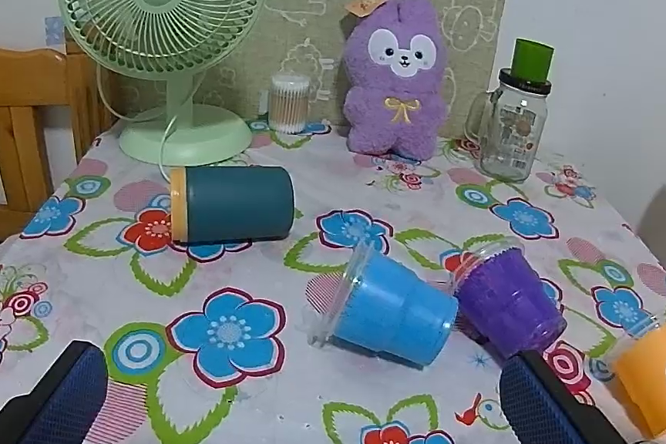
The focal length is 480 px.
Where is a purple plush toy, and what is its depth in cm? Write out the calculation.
Pixel: (392, 52)
Opposite edges: (350, 79), (443, 78)
Size in the image = √((443 - 350)² + (79 - 78)²) = 93 px
True size ≈ 12.4 cm
Distance from the camera = focal length × true size / size in the image = 480 × 12.4 / 93 = 64.0 cm
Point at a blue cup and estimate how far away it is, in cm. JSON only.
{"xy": [383, 310], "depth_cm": 29.3}
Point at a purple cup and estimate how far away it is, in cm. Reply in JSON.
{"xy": [503, 299], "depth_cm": 31.1}
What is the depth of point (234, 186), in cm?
41.0
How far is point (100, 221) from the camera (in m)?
0.436
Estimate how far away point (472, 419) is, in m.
0.278
